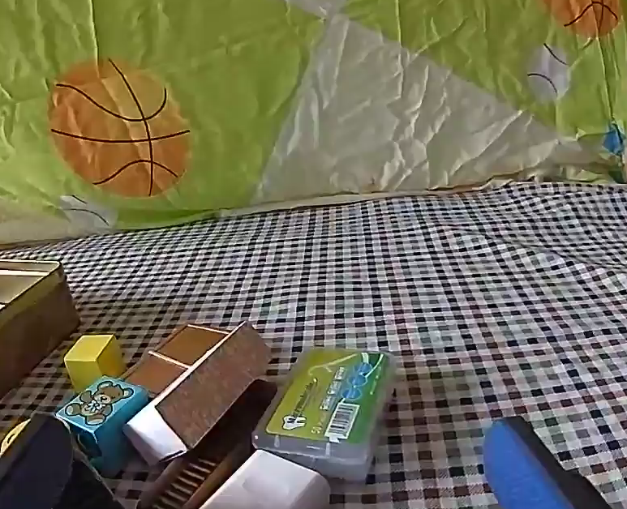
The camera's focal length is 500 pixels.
How much distance separates the camera from point x=81, y=470?
15.2 cm
What's farther from the viewpoint: point x=453, y=341 or point x=544, y=164?
point x=544, y=164
Given point x=162, y=180 and point x=469, y=389, return the one closer to the camera.
point x=469, y=389
Can you tell how far point x=132, y=496 is from the camera?
20.4 cm
How far is point x=328, y=104 from where the picture was taken?
50.7 cm
In three-dimensional space, how far apart are point x=328, y=104 and point x=132, y=496?
41.9 cm
Any idea how far point x=453, y=341 is from point x=469, y=389?
4.8 cm
what's the real distance point x=81, y=470 to point x=162, y=180
40.6 cm
